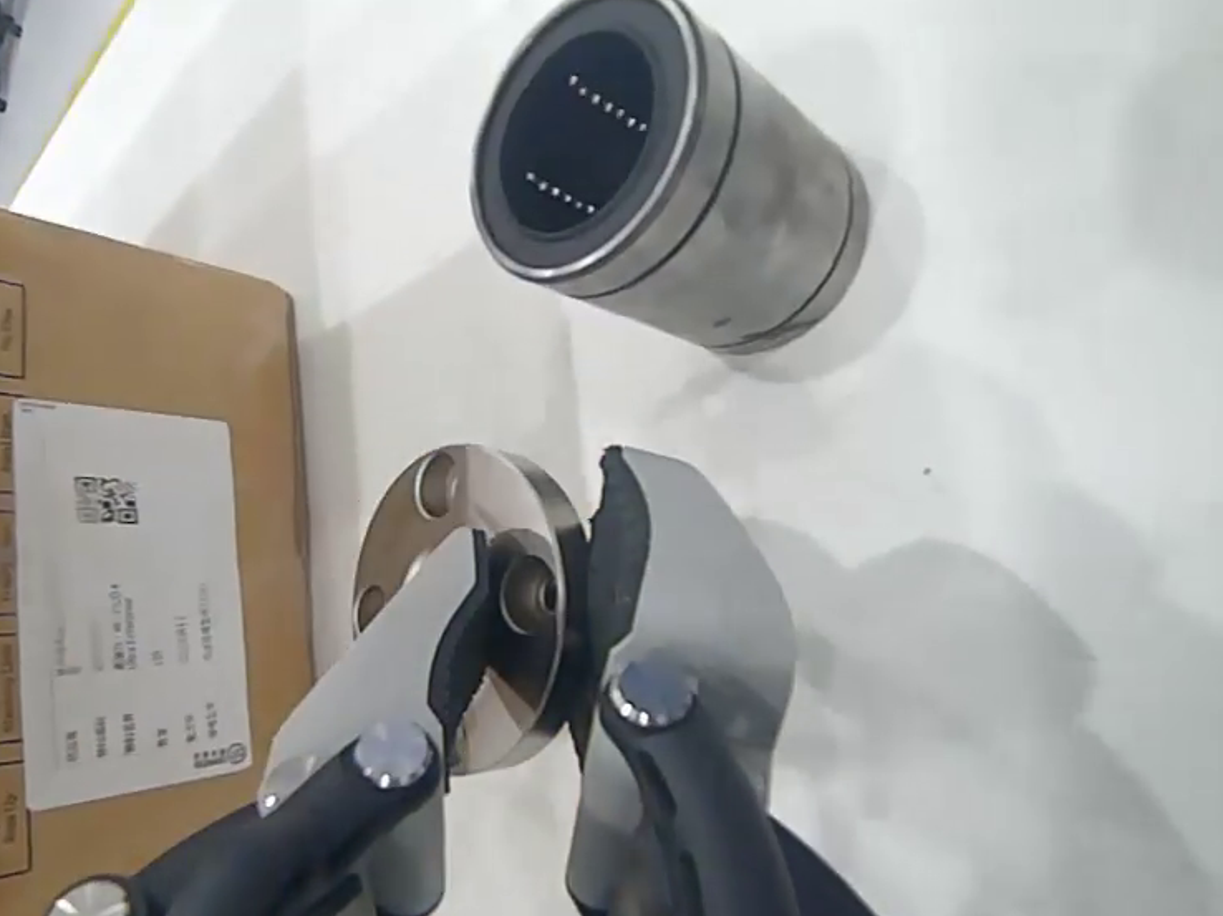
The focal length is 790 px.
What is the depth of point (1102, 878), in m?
0.132
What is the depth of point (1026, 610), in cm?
14.5
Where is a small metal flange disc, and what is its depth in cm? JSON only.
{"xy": [420, 517], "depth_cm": 14.1}
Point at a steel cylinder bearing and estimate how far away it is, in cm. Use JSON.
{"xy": [680, 171], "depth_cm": 12.3}
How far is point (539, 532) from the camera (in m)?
0.121
